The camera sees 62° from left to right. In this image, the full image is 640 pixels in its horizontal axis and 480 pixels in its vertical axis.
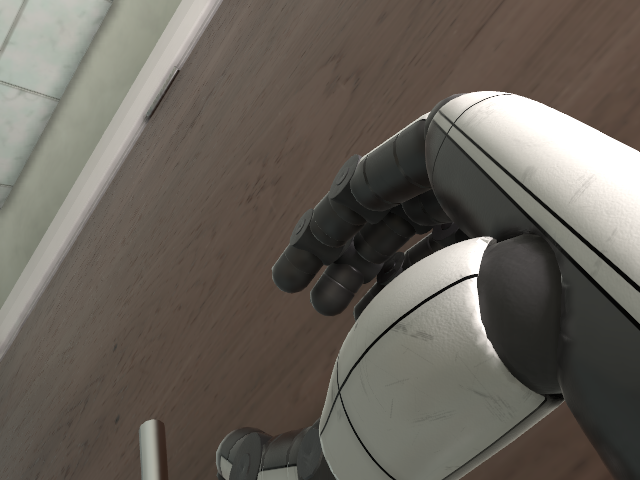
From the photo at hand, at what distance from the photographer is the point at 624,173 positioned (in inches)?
3.84

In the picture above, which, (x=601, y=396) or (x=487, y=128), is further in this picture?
(x=487, y=128)

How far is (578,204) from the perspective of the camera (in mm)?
97

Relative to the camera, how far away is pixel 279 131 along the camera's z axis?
49.2 centimetres

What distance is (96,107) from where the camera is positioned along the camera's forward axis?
1.110 metres

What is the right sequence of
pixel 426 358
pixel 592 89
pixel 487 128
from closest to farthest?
pixel 426 358 → pixel 487 128 → pixel 592 89

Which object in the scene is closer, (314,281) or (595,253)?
(595,253)

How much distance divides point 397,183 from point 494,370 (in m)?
0.106

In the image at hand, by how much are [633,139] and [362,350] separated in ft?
0.613

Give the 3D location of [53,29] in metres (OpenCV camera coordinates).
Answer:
(-0.536, -0.423, 1.073)

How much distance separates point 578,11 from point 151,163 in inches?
23.85

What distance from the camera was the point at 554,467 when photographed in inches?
8.25

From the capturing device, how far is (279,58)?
0.552 meters

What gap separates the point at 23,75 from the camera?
110.0cm

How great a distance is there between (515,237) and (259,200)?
0.378m

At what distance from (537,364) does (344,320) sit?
239 mm

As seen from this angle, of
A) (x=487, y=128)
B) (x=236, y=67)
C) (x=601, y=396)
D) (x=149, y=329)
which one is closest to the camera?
(x=601, y=396)

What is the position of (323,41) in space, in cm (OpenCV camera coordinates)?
(0.3, -18.3, 49.1)

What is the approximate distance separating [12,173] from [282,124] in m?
1.012

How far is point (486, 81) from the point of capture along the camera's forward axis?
31.4cm

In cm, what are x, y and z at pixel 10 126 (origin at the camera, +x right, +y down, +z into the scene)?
(-67.2, -24.7, 115.9)

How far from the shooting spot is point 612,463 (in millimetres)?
83

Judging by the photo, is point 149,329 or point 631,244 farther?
point 149,329
